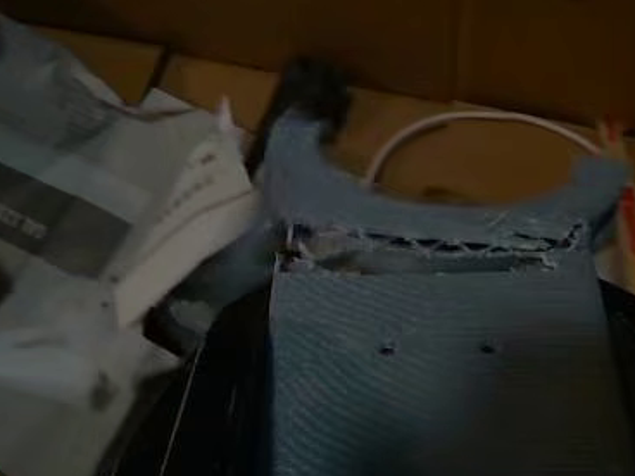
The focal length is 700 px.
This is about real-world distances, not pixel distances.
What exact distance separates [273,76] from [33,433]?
0.581 ft

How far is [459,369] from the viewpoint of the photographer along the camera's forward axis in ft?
0.272

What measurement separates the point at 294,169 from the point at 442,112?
0.675 feet

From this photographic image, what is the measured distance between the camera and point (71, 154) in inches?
12.48

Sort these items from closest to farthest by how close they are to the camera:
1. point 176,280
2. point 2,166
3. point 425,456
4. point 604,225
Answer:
point 425,456
point 604,225
point 176,280
point 2,166

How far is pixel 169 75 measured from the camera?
33.3 centimetres

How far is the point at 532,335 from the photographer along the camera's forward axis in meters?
0.084

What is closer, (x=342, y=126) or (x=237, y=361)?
(x=237, y=361)

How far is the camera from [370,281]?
92mm

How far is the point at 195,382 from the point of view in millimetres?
82

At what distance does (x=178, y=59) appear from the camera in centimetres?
33.4

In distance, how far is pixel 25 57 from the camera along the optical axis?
30.3cm

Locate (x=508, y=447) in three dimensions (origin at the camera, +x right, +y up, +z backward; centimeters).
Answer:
(2.1, -2.3, -7.6)

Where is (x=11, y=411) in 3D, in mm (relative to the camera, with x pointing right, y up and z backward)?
(-117, -66, -282)

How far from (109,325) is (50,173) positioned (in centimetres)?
9.1

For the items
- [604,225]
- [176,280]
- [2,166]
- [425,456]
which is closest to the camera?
[425,456]

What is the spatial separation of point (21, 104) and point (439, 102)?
181 millimetres

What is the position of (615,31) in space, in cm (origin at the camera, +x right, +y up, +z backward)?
(10.0, 6.9, -22.2)

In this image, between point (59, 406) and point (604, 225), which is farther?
point (59, 406)

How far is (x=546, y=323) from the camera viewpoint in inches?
3.35

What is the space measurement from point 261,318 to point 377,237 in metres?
0.019

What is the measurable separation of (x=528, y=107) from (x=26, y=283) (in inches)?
8.64

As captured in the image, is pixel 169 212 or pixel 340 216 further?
pixel 169 212
